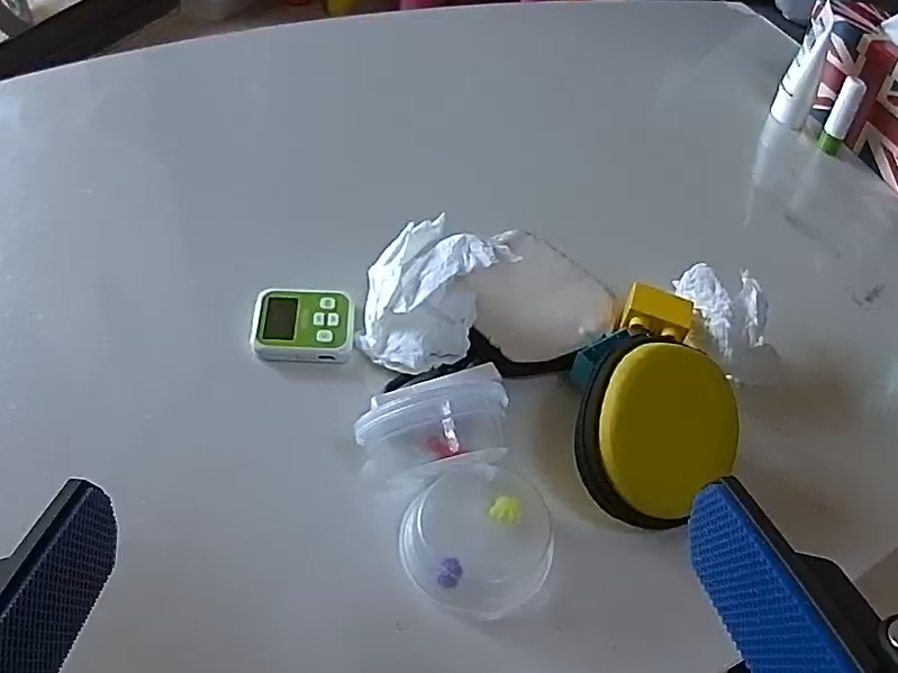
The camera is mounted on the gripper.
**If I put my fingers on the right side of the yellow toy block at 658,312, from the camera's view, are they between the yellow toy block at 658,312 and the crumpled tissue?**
no

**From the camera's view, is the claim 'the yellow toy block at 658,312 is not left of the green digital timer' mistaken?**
no

